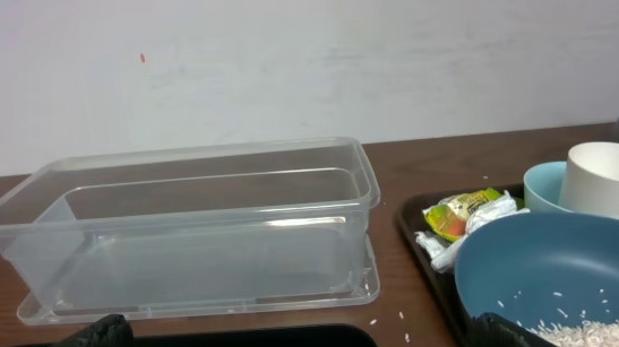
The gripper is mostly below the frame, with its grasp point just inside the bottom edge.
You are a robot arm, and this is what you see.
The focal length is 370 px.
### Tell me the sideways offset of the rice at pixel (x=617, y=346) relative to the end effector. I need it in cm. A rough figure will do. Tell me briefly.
About 22 cm to the right, I think.

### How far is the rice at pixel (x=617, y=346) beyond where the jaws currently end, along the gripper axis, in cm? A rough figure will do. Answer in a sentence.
It's 11 cm.

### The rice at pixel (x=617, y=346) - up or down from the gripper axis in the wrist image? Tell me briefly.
Down, in the camera frame.

